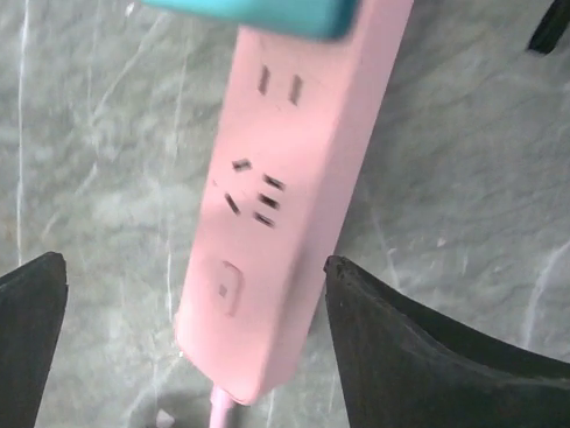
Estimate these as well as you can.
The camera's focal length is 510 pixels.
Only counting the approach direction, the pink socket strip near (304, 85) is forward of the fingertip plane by 0.039 meters.
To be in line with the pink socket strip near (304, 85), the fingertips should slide 0.032 meters to the right.
